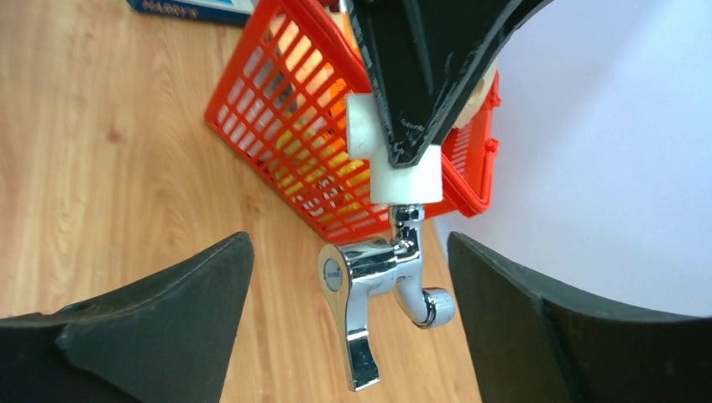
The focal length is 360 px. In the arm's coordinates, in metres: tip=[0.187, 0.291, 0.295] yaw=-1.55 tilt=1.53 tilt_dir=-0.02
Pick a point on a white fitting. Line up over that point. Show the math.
White fitting: pixel (401, 185)
Where the gripper would land: (130, 357)
Error right in the picture ≈ 0.024 m
Error up in the picture ≈ 0.034 m
Picture right, in the arm's axes = (cos(yaw), sin(yaw)) = (cos(-1.55), sin(-1.55)) = (0.021, -1.000)
Picture up, in the arm's axes = (-sin(yaw), cos(yaw)) = (1.000, 0.021)
Move = error right × picture right + error up × picture up = 0.024 × (0.021, -1.000) + 0.034 × (1.000, 0.021) = (0.035, -0.023) m
New position = tip + move = (0.187, 0.291) + (0.035, -0.023) = (0.222, 0.268) m
Length of the move = √(0.035² + (-0.023)²) = 0.042 m
Lined up before moving (within 0.02 m)? 0.042 ≥ 0.02, so no
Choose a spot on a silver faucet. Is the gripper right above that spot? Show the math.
Silver faucet: pixel (369, 268)
Where the gripper would land: (130, 357)
Error right in the picture ≈ 0.021 m
Error up in the picture ≈ -0.003 m
Picture right, in the arm's axes = (cos(yaw), sin(yaw)) = (cos(-1.55), sin(-1.55)) = (0.021, -1.000)
Picture up, in the arm's axes = (-sin(yaw), cos(yaw)) = (1.000, 0.021)
Move = error right × picture right + error up × picture up = 0.021 × (0.021, -1.000) + (-0.003) × (1.000, 0.021) = (-0.003, -0.021) m
New position = tip + move = (0.187, 0.291) + (-0.003, -0.021) = (0.184, 0.270) m
Length of the move = √((-0.003)² + (-0.021)²) = 0.021 m
Lined up (within 0.02 m)? 0.021 ≥ 0.02, so no
